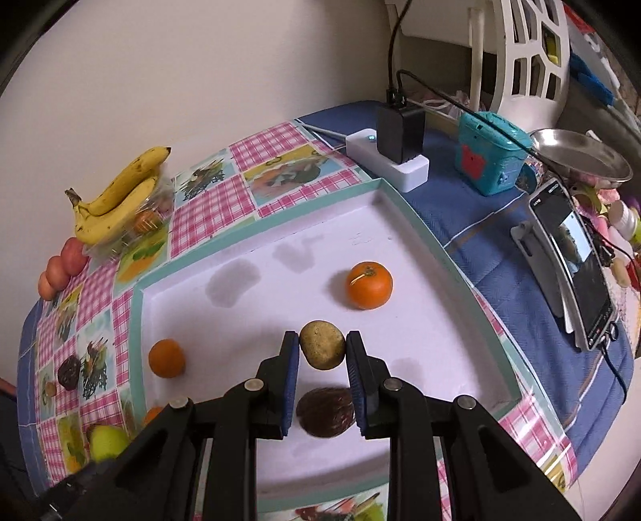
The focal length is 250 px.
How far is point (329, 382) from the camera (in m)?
0.166
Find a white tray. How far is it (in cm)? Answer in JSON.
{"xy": [228, 304], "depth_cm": 21.5}
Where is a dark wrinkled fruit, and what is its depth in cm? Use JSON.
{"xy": [325, 411], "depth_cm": 13.2}
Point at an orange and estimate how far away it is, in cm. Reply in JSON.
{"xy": [368, 284], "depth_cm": 16.9}
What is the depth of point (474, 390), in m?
0.141
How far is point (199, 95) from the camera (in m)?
0.311
